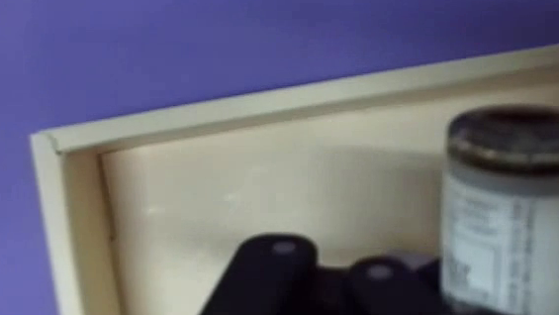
Prompt: Need the closer of pixel 321,100 and pixel 58,75 to the camera. Answer in JSON.
Response: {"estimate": "pixel 321,100"}

Prompt: What depth would a depth sensor at the camera report for pixel 556,256? (Unit: metres) Answer in JSON.
Response: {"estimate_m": 0.105}

Prompt: How far from pixel 58,75 is pixel 321,100? (Unit: metres) Answer in JSON.
Response: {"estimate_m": 0.085}

Prompt: Pixel 219,40 is how far from the camera? (Unit: metres) Answer in JSON.
Response: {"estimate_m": 0.232}

Prompt: What's the distance to pixel 225,230 from the camera position? (Unit: metres) Answer in JSON.
Response: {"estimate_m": 0.230}

Prompt: At what distance from the camera does pixel 519,120 appear? (Unit: metres) Answer in JSON.
Response: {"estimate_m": 0.113}

Prompt: How far is pixel 219,40 away from pixel 225,230? (Unit: metres) Answer in JSON.
Response: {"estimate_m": 0.059}

